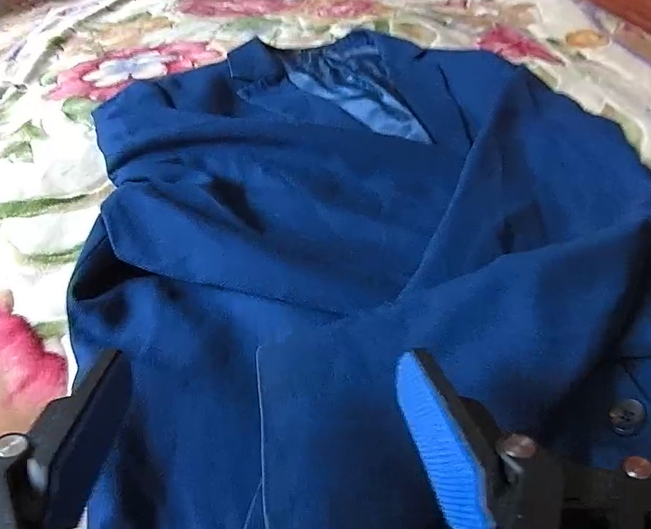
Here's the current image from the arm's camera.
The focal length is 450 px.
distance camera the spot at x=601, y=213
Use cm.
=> Approximately 24.8 centimetres
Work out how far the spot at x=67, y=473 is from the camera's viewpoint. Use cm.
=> Approximately 6.6 centimetres
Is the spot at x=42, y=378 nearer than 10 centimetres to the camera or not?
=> No
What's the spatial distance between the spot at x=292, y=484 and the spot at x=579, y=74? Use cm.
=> Approximately 60.7 centimetres
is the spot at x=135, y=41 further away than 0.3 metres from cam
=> Yes
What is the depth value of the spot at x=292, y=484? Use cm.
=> Approximately 13.1 centimetres
